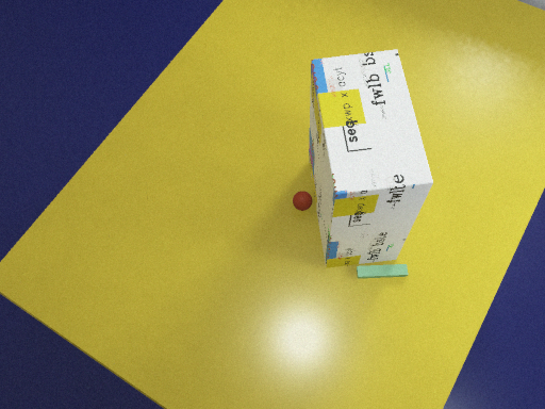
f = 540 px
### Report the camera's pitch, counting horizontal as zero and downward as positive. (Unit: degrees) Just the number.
65

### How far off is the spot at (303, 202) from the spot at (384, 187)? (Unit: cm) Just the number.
21

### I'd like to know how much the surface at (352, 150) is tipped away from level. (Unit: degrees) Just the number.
0

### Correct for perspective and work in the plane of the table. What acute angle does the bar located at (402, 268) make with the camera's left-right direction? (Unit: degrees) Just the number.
2

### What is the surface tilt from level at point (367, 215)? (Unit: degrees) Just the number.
90

